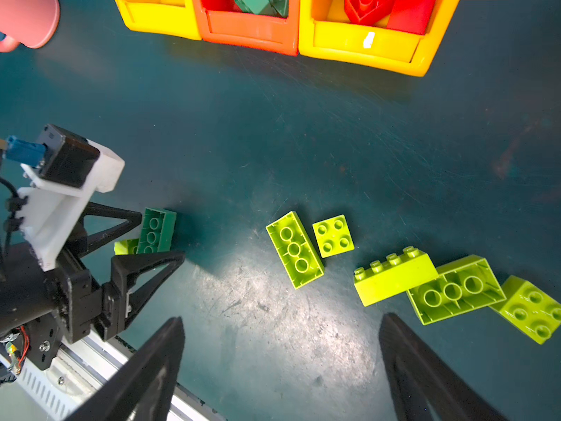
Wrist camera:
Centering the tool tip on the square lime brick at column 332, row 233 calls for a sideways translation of 0.054 metres to the right.
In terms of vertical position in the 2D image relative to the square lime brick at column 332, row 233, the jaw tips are further down.
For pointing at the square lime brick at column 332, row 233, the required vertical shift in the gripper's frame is down.
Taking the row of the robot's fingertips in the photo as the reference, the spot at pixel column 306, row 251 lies above it.
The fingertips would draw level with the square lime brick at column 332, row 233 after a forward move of 0.132 metres.
